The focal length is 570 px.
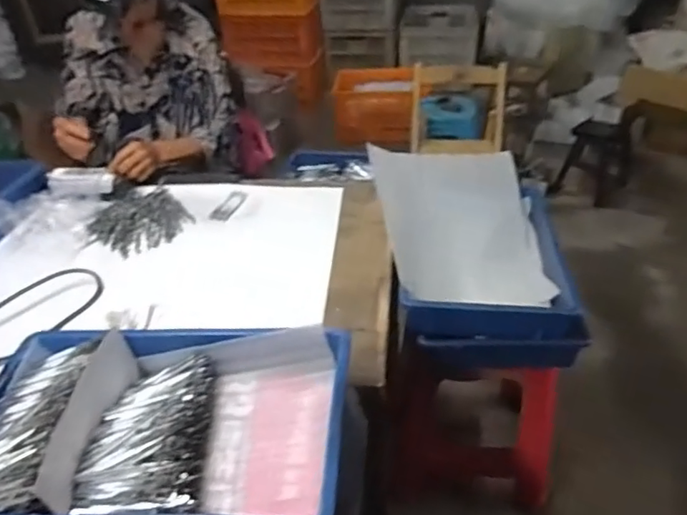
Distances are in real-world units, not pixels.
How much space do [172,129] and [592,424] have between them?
1.355 metres

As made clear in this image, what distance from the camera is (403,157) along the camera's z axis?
1.254 m

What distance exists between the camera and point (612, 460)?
139.9cm

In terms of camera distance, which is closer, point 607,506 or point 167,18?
point 607,506

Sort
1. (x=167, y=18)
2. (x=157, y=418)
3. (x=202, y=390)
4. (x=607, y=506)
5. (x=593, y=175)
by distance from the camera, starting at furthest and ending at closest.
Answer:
(x=593, y=175), (x=167, y=18), (x=607, y=506), (x=202, y=390), (x=157, y=418)

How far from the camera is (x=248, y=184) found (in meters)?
1.297

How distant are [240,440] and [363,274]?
0.373 m

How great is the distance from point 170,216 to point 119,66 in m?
0.501

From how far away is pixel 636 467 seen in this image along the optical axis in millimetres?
1385

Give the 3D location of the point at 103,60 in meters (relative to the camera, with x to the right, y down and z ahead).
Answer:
(-0.574, -0.465, 1.473)

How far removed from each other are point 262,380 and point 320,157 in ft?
3.352

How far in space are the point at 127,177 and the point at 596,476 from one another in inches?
52.25

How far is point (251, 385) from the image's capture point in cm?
76.5

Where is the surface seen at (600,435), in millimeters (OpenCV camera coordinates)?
(703, 485, 1455)

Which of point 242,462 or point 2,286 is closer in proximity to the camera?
point 242,462

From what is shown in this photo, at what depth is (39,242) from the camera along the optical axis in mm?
1125

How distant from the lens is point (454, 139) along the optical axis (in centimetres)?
267.4

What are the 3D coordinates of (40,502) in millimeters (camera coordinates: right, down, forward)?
(-302, 247, 557)

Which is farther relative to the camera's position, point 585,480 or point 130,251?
point 585,480

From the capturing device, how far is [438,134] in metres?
2.687

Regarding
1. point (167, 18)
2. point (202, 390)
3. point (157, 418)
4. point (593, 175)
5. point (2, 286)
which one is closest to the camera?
point (157, 418)

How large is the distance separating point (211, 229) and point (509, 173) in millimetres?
656

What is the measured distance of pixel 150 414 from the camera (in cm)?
64.4
